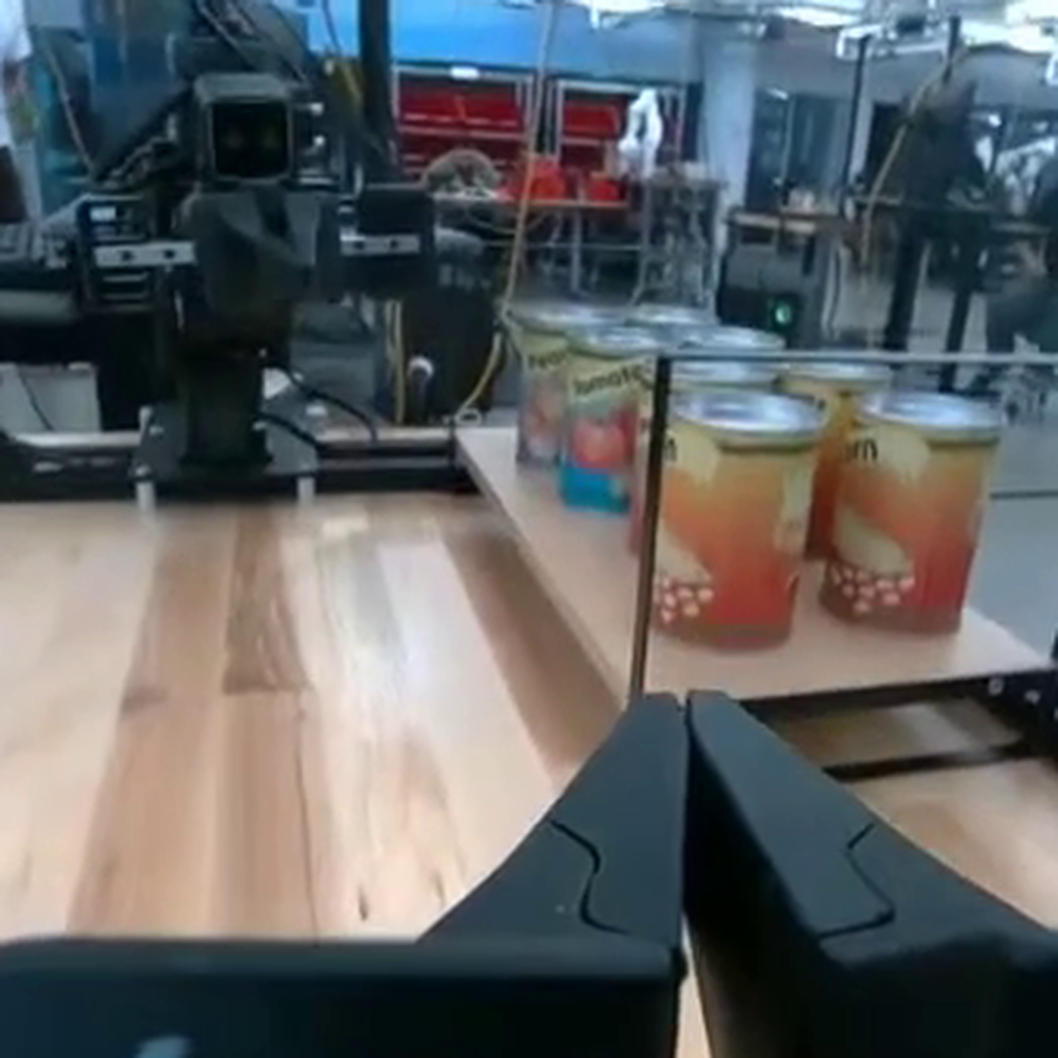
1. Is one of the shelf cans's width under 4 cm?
no
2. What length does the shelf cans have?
roughly 11.1 cm
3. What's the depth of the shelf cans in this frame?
roughly 41.4 cm
